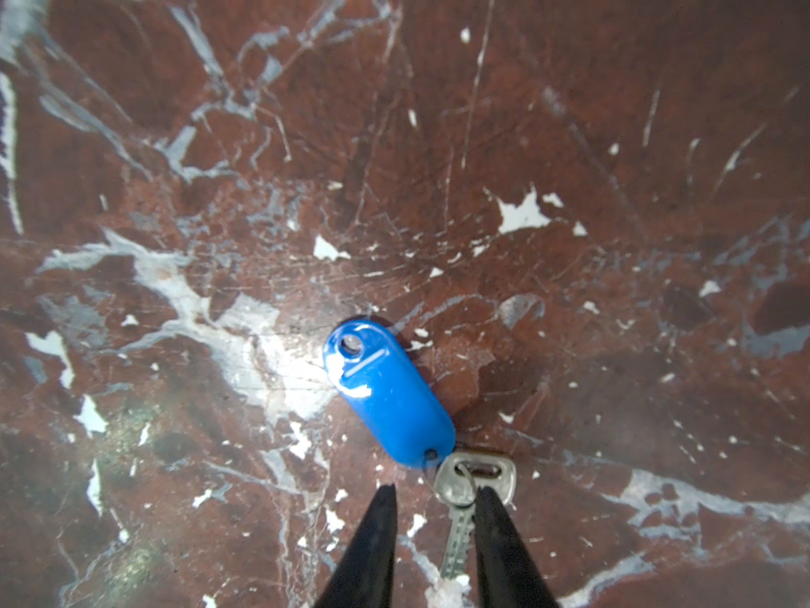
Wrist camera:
(1) in the photo, does the silver key at pixel column 489, row 467 have to go down or up to get to the blue-headed key at pixel column 371, row 372?
Solution: Up
(2) Answer left or right: which side of the silver key at pixel column 489, row 467 is the hand on in the photo?
Solution: Left
(3) Which sideways direction should the gripper take to line up with the blue-headed key at pixel column 371, row 372?
Solution: Left
